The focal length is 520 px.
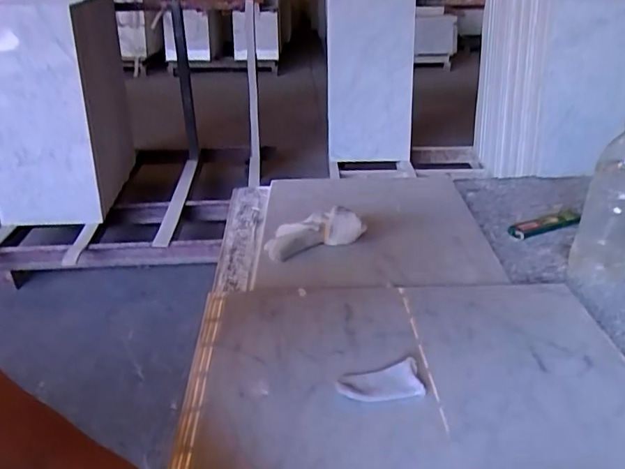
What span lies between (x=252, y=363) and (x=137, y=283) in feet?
5.434

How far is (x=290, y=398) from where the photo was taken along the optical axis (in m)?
0.443

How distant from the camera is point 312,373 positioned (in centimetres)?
46.3

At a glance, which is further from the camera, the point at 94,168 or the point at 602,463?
the point at 94,168

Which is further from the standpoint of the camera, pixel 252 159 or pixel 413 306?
pixel 252 159

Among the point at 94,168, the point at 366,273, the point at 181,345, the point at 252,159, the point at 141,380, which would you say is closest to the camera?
the point at 366,273

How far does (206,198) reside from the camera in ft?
7.857

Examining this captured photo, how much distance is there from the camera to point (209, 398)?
44.5cm

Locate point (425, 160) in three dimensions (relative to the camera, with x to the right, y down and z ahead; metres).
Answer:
(0.618, -0.401, 2.843)

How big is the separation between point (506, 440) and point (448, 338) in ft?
0.391

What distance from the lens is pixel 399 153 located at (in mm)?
2625

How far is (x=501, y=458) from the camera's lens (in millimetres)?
384

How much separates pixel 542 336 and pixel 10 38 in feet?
6.579

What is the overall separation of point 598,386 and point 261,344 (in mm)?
297

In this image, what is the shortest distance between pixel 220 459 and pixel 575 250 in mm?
477

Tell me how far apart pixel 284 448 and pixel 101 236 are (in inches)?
85.34

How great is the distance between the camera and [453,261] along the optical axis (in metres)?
0.647

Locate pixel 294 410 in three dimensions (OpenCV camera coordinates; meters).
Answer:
(-0.015, 0.146, 0.433)

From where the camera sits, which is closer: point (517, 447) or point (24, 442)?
point (24, 442)

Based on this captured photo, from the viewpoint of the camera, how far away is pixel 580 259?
2.052 feet

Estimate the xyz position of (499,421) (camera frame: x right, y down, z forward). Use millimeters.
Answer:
(147, 148, 412)

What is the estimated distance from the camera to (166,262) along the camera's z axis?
2.031m

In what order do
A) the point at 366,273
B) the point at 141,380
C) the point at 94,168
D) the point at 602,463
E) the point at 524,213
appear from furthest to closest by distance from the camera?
the point at 94,168, the point at 141,380, the point at 524,213, the point at 366,273, the point at 602,463
